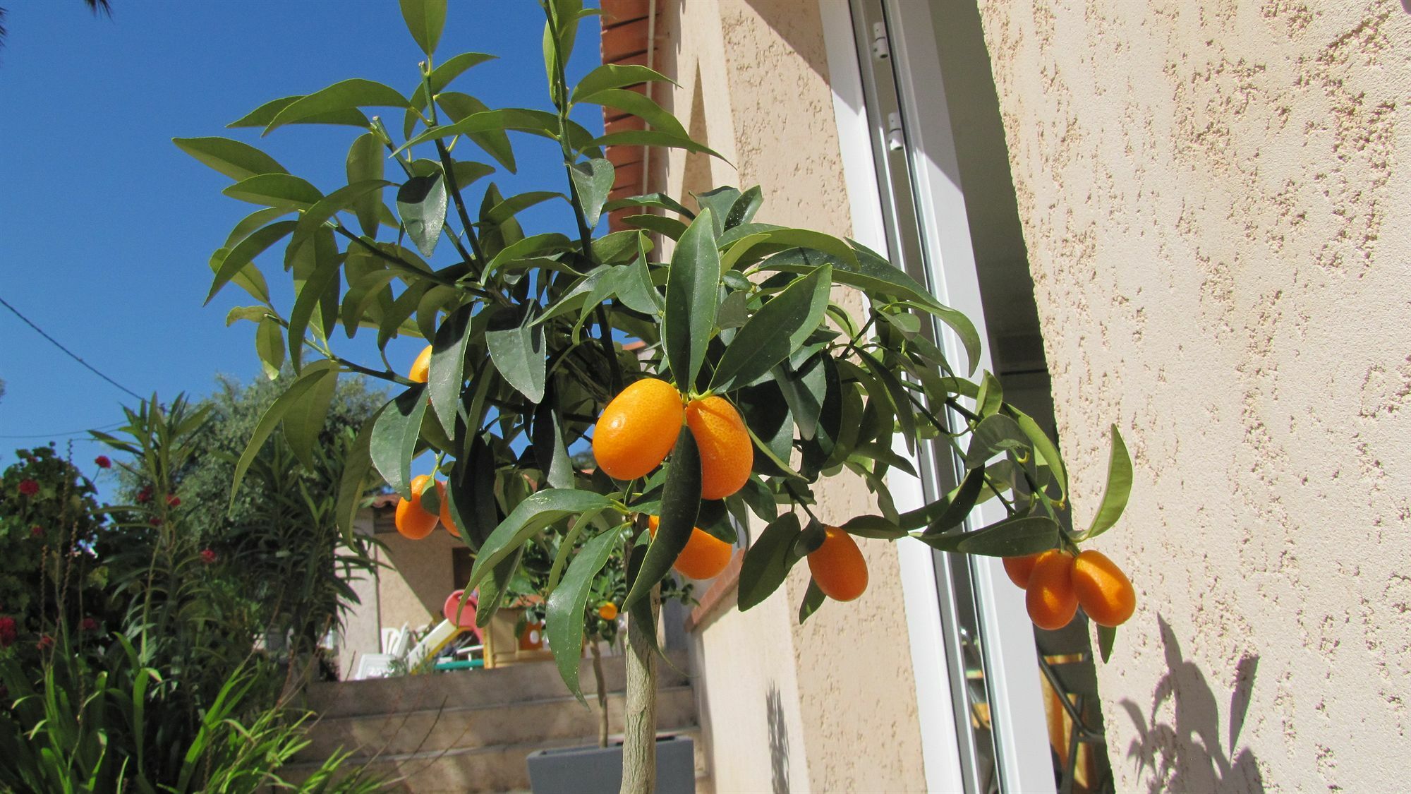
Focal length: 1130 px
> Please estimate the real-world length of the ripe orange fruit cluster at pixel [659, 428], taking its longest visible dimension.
5.7 centimeters
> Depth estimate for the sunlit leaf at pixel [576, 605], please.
43.5 centimeters
